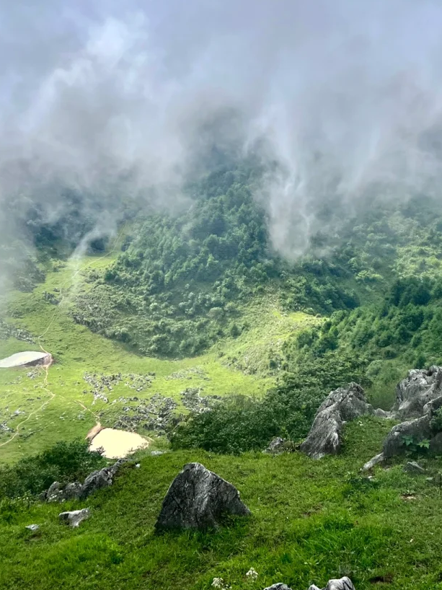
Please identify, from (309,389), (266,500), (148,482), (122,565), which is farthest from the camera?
(309,389)

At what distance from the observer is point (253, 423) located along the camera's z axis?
54.2 meters

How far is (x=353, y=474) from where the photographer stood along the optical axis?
34484 millimetres

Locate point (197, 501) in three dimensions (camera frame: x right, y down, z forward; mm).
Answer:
(-1034, 10600, 29944)

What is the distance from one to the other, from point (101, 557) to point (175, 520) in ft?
12.7

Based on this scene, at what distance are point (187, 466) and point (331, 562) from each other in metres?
10.7

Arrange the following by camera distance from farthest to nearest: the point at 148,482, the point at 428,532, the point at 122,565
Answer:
the point at 148,482 → the point at 122,565 → the point at 428,532

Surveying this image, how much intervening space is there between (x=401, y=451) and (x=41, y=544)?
72.9 ft

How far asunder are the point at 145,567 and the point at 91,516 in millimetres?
10941

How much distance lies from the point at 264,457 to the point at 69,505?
14516 mm

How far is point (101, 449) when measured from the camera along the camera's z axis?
69.4 meters

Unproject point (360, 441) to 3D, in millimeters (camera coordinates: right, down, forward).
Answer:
(10942, 11022, 41680)

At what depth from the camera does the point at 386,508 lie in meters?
27.7

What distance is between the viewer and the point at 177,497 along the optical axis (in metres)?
30.9

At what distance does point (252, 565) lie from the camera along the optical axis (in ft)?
80.0

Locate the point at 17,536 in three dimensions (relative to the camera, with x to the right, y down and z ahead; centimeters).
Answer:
(-1197, 1418, 3590)

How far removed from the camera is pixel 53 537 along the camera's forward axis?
34916mm

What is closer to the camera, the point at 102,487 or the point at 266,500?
the point at 266,500

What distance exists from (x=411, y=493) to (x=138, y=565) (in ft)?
46.9

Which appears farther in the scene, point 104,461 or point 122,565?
point 104,461

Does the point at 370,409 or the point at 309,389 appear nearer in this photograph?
the point at 370,409

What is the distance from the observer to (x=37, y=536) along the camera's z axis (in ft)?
117

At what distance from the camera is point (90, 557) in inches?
1171
